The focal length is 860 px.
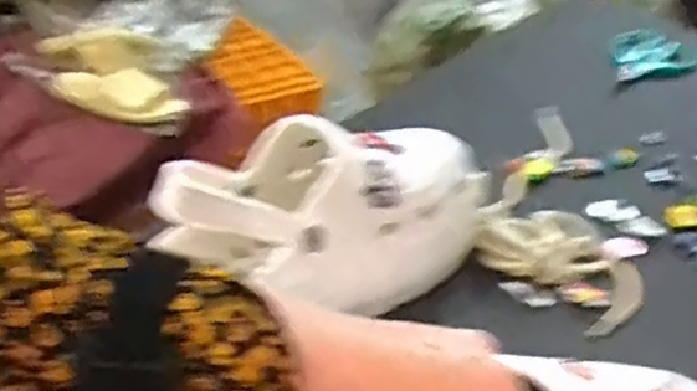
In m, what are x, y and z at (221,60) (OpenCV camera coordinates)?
(-0.253, -0.267, 1.776)

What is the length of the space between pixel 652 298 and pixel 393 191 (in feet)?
0.70

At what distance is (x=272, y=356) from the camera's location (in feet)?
0.91

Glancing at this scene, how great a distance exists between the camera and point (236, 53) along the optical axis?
1.84 metres

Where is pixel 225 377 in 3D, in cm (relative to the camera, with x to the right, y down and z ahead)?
(-4.0, 6.0, 27.9)

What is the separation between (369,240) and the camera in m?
0.56

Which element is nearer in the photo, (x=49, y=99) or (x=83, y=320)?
(x=83, y=320)

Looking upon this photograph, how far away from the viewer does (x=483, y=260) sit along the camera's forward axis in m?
0.62

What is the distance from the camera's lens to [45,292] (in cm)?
28.0

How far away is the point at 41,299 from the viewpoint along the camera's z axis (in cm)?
28.0

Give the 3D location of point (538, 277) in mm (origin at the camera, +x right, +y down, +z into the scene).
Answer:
(137, 59, 609)

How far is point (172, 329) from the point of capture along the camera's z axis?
0.28 metres

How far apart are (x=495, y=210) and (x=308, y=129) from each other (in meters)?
0.20

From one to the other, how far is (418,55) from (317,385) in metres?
0.97

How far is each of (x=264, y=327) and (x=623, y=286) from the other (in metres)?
0.40

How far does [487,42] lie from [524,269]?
1.515 feet

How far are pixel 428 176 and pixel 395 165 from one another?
0.100 ft

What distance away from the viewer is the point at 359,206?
1.779 feet

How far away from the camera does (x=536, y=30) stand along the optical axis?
3.371ft
